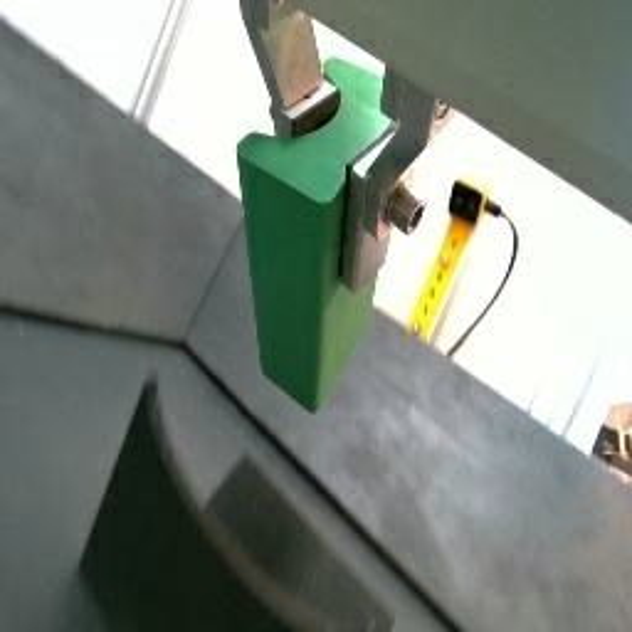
Measured from the camera, point (223, 601) sits behind point (517, 82) by 79 mm.
Of the pair point (361, 388) and point (364, 265), the one farther out is point (361, 388).
Point (381, 361) sits deeper in the scene than point (455, 25), by 390 mm.
The depth of point (297, 137) is 127 mm.
Measured in 3D, the distance from point (297, 137) to point (381, 361) is 348 mm.
Point (364, 265) and point (517, 82) are 73 mm apart.
